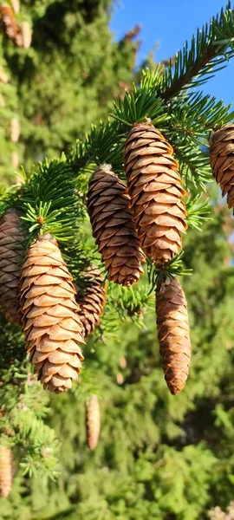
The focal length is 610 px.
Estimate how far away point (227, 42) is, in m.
0.454
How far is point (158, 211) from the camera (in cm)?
40.5
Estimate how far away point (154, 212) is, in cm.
40.4
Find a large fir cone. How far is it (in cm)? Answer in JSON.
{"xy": [51, 316], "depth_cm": 40.9}
